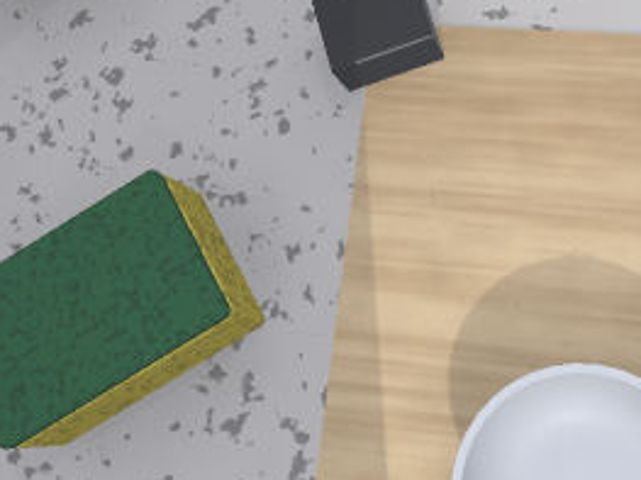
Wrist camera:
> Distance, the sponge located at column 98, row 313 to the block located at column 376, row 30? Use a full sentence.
The actual distance between the sponge located at column 98, row 313 and the block located at column 376, row 30 is close to 13.7 cm.
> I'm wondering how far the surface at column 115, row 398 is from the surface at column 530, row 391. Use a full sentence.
The segment joining the surface at column 530, row 391 and the surface at column 115, row 398 has a length of 14.6 cm.
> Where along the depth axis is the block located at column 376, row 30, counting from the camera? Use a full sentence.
By my estimate, the block located at column 376, row 30 is 35.8 cm from the camera.
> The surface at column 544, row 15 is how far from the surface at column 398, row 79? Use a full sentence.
The direct distance between the surface at column 398, row 79 and the surface at column 544, row 15 works out to 6.0 cm.
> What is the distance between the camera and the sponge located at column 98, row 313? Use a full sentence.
Along the camera's viewing axis, the sponge located at column 98, row 313 is 35.5 cm out.
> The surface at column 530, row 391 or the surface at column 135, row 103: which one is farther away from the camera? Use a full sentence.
Checking the surface at column 530, row 391 against the surface at column 135, row 103, the farther from the camera turns out to be the surface at column 135, row 103.
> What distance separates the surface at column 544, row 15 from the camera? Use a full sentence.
From the lens, the surface at column 544, row 15 is about 36.6 cm away.
